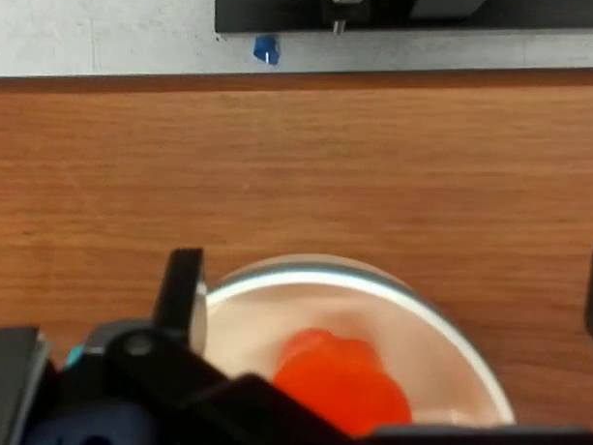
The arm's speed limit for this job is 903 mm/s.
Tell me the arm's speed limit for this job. The arm's speed limit for this job is 903 mm/s.
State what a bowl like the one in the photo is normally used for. A bowl is normally used for holding food or other small items.
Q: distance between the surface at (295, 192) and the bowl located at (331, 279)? It's about 6.9 cm.
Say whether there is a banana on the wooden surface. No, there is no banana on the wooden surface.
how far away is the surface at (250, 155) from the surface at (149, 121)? ~4.1 cm
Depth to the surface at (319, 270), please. It's about 20.6 cm away.
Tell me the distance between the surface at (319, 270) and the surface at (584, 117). approx 12.2 cm
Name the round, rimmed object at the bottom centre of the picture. A bowl
